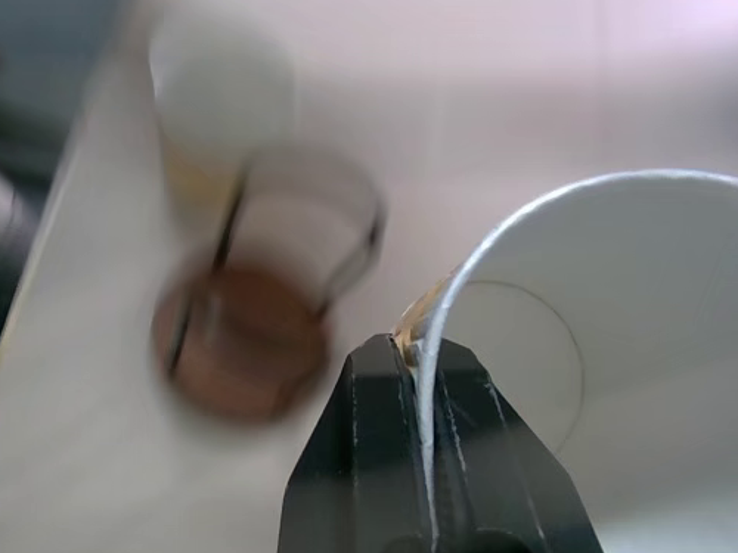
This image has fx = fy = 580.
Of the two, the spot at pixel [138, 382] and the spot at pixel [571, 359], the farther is the spot at pixel [138, 382].
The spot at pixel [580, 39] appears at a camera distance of 0.553 metres.
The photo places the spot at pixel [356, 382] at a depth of 0.073 metres.
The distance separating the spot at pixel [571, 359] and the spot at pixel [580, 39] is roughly 0.494 metres.
